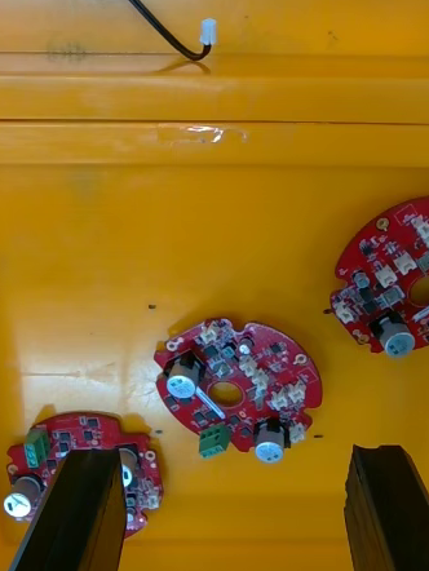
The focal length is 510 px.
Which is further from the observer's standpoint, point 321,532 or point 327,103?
point 321,532

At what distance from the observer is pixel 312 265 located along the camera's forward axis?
263 millimetres

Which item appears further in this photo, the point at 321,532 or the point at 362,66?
the point at 321,532

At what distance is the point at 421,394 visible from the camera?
30.0cm

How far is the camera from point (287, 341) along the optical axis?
267mm

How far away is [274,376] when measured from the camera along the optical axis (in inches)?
11.03

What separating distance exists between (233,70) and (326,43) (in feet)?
0.21

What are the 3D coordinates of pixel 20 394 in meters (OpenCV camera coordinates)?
(-0.112, 0.062, 0.308)

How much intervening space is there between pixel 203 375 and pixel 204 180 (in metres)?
0.11

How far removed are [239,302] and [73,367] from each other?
0.336 ft

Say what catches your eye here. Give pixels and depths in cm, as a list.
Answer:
- round red circuit board (239,388): 28.7 cm

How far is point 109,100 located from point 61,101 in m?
0.02

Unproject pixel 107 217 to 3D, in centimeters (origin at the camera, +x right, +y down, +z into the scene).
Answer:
(-5.3, -3.4, 25.4)

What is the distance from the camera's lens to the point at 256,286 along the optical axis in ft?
0.88

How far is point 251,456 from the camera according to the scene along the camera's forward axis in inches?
12.74

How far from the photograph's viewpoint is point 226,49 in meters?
0.22

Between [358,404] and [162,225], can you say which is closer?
[162,225]

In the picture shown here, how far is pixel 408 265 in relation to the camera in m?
0.24
